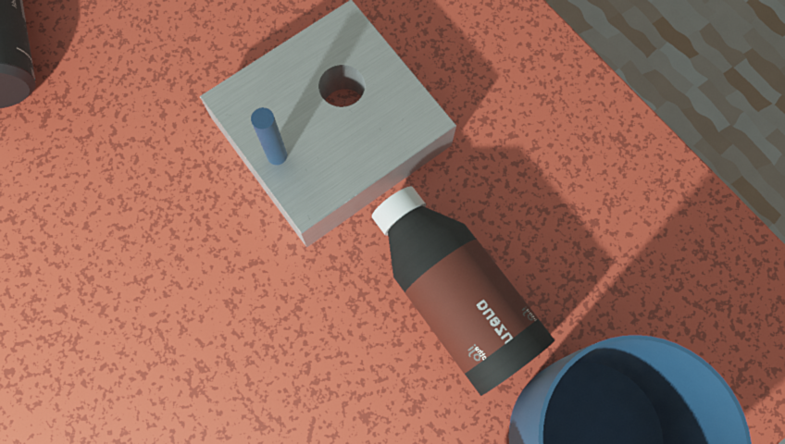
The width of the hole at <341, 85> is 1.1 inches.
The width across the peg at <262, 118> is 0.5 inches.
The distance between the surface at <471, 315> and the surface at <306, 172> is 5.0 inches.
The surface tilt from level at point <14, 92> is 90°.
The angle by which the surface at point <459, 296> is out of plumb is 75°.
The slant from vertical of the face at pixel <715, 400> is 1°.
